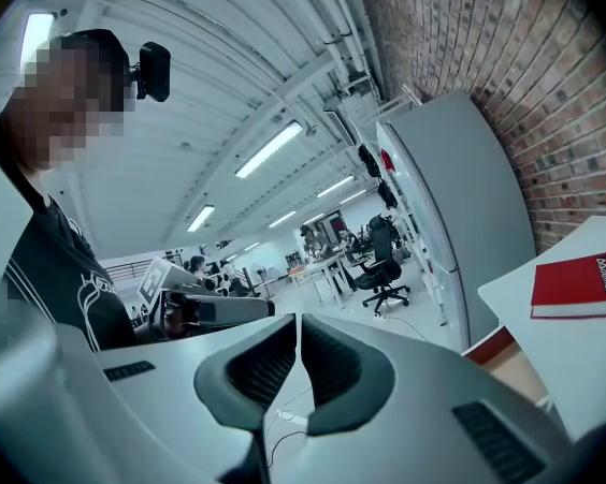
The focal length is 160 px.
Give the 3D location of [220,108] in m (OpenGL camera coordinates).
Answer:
(-1.008, 1.637, -1.497)

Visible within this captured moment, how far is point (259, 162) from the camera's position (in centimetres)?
224.3

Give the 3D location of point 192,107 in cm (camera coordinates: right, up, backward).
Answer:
(-127.7, 155.3, -130.1)

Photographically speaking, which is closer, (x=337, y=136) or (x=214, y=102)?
(x=214, y=102)

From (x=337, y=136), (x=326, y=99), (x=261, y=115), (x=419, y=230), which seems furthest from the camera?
(x=337, y=136)

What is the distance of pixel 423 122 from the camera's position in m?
0.602

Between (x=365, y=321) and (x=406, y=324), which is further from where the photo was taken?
(x=365, y=321)

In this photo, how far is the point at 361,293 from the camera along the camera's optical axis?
9.348 ft

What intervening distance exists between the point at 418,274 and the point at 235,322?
3.091 metres

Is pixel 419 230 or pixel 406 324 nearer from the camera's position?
pixel 419 230

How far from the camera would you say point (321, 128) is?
2.554 metres

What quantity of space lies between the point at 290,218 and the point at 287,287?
1895 mm

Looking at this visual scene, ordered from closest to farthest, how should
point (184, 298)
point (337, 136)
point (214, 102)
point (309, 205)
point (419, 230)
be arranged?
point (184, 298)
point (419, 230)
point (214, 102)
point (337, 136)
point (309, 205)

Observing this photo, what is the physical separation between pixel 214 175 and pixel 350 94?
7.732ft

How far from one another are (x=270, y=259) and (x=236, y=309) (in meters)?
4.316

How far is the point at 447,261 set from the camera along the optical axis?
663 millimetres

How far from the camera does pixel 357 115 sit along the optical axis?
202.3cm

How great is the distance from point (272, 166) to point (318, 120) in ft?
4.258

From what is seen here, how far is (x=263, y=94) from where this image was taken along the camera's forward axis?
61.27 inches

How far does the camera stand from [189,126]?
4.916 feet

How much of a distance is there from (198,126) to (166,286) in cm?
239.6

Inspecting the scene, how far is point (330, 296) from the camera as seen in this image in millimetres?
3361

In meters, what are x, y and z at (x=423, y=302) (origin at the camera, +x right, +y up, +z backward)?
(1.451, -0.734, -1.643)
